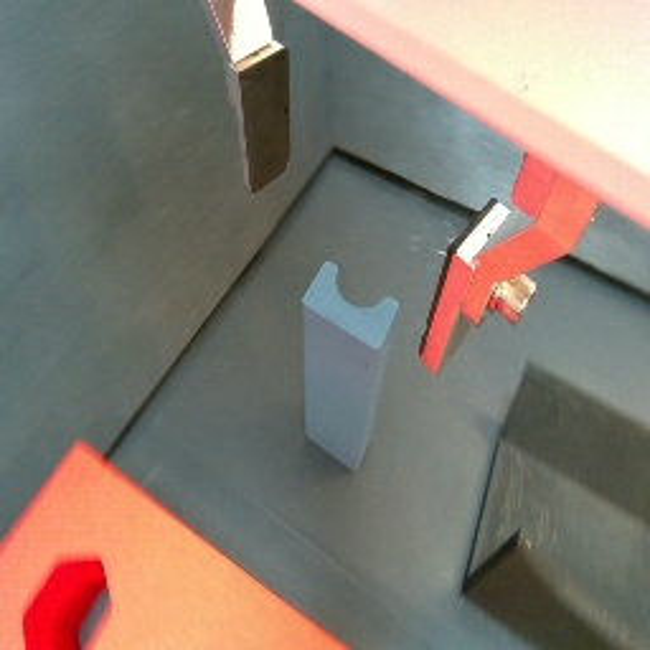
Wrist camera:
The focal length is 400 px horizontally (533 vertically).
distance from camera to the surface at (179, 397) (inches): 10.6
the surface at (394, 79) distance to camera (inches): 14.2
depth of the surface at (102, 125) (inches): 9.8
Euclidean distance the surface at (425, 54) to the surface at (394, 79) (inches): 12.6
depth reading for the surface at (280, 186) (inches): 13.4
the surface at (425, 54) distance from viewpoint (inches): 2.9
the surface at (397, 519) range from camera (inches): 9.2
